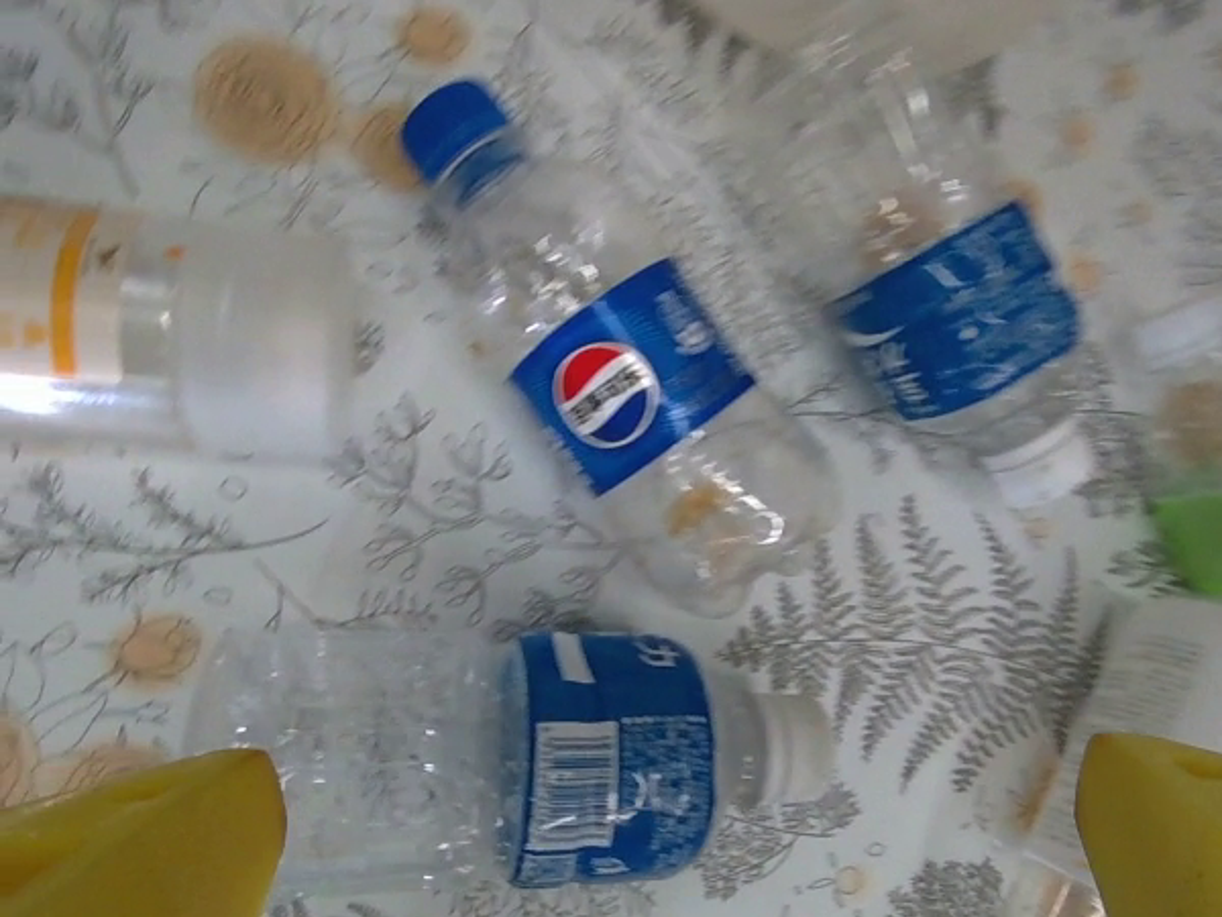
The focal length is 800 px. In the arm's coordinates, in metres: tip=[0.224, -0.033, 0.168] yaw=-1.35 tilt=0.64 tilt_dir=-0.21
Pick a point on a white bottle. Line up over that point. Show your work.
White bottle: at (174, 335)
Going straight down, the gripper lands at: (551, 688)
Offset right in the image ~ -0.085 m
Offset up in the image ~ 0.082 m
Image right, in the arm's axes = (cos(yaw), sin(yaw)) = (cos(-1.35), sin(-1.35)) = (0.219, -0.976)
Image up, in the arm's axes = (-sin(yaw), cos(yaw)) = (0.976, 0.219)
Move = offset right * image right + offset up * image up = -0.085 * (0.219, -0.976) + 0.082 * (0.976, 0.219) = (0.061, 0.101) m
New position = tip + move = (0.224, -0.033) + (0.061, 0.101) = (0.285, 0.068) m
Length of the move = sqrt(0.061**2 + 0.101**2) = 0.118 m
Lined up to begin with (within 0.02 m)? 0.118 >= 0.02, so no
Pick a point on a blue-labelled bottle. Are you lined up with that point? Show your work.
Blue-labelled bottle: at (893, 223)
Going straight down, the gripper lands at: (551, 688)
Offset right in the image ~ 0.098 m
Offset up in the image ~ 0.126 m
Image right, in the arm's axes = (cos(yaw), sin(yaw)) = (cos(-1.35), sin(-1.35)) = (0.219, -0.976)
Image up, in the arm's axes = (-sin(yaw), cos(yaw)) = (0.976, 0.219)
Move = offset right * image right + offset up * image up = 0.098 * (0.219, -0.976) + 0.126 * (0.976, 0.219) = (0.144, -0.068) m
New position = tip + move = (0.224, -0.033) + (0.144, -0.068) = (0.368, -0.101) m
Length of the move = sqrt(0.144**2 + (-0.068)**2) = 0.159 m
Lined up (within 0.02 m)? 0.159 >= 0.02, so no
